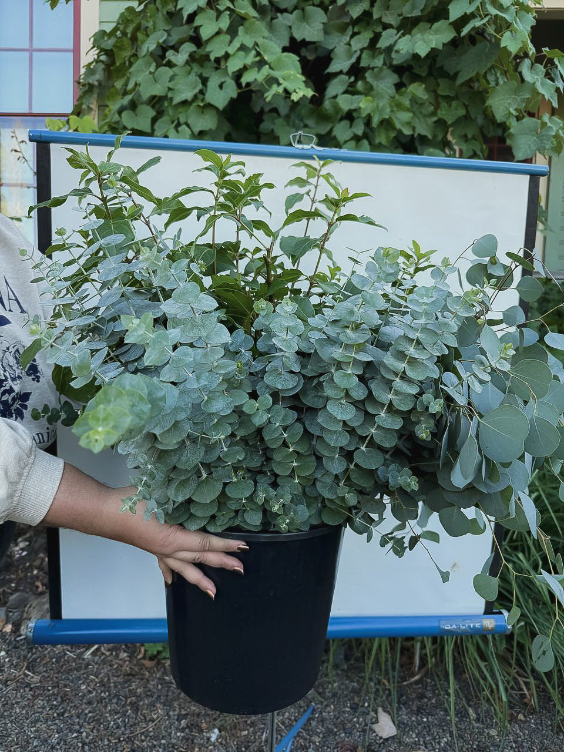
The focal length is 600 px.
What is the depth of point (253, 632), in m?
0.725
